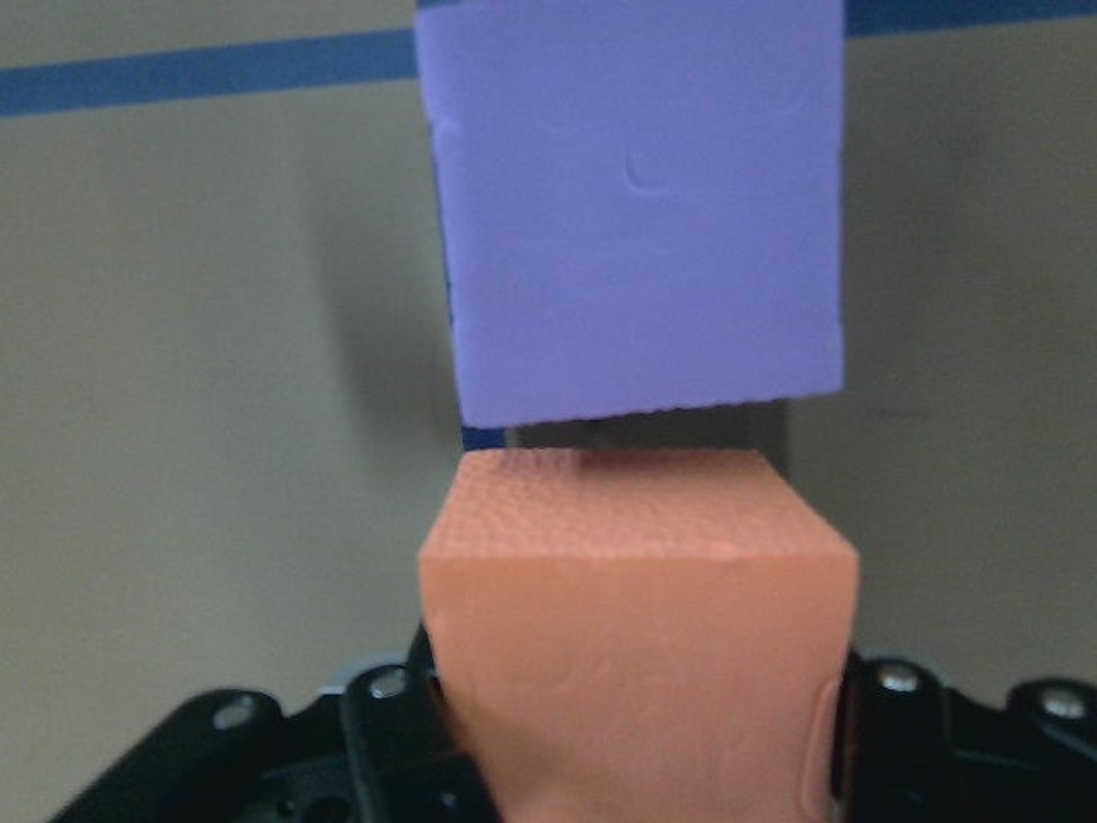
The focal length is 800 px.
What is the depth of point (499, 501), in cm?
12.4
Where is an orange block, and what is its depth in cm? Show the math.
Position in the image: (638, 612)
Edge pixels: (431, 636), (849, 636)
Span in the image = 849 − 431 = 418 px
True span ≈ 5.6 cm
Distance = focal length × true span ÷ span in the image = 800 × 5.6 ÷ 418 = 10.7 cm
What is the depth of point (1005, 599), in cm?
19.3
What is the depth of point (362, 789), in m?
0.089
